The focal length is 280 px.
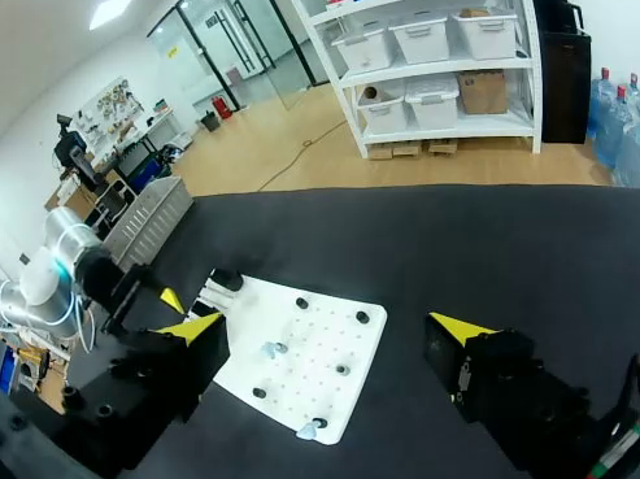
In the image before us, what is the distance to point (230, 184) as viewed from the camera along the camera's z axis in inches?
94.11

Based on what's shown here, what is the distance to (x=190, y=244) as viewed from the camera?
1.791 feet

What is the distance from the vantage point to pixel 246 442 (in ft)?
0.80

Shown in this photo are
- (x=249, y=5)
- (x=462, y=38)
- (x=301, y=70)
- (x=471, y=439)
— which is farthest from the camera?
(x=301, y=70)

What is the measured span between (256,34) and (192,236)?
292.5 centimetres

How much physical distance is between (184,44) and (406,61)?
12.946 ft

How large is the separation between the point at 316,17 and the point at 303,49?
2.32 metres

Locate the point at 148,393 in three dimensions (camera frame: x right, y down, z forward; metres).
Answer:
(-0.044, 0.040, 0.051)

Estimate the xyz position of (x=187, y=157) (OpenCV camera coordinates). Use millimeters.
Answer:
(-1959, -1166, 3576)

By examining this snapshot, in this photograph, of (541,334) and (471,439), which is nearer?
(471,439)

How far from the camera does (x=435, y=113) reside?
1324 mm

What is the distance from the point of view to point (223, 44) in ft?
10.20

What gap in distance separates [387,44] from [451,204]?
4.252 ft

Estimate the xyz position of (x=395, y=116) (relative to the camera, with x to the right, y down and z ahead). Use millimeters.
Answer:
(438, -724, 1457)

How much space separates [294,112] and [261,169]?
41.48 inches

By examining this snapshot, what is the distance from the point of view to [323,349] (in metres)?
0.28

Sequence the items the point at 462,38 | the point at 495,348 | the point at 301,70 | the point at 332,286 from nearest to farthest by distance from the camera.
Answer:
the point at 495,348 → the point at 332,286 → the point at 462,38 → the point at 301,70

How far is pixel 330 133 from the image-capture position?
224.1cm

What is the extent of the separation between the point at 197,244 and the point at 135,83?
15.034ft

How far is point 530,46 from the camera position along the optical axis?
28.90 inches

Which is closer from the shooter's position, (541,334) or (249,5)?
(541,334)

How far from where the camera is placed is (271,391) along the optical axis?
0.884 feet

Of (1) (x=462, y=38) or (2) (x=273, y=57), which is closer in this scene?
(1) (x=462, y=38)
